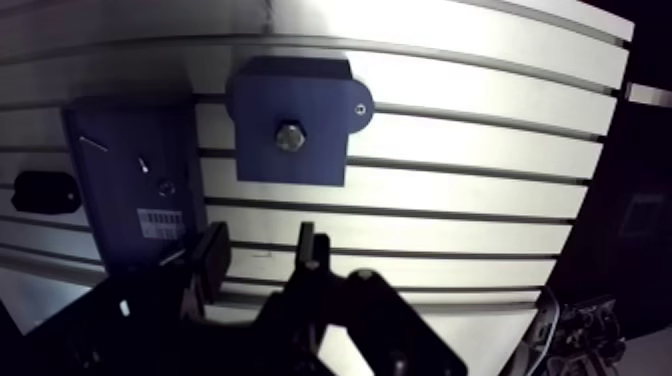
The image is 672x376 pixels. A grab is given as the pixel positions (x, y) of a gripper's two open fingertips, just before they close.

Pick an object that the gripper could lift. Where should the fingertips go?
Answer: [[230, 118], [359, 123]]

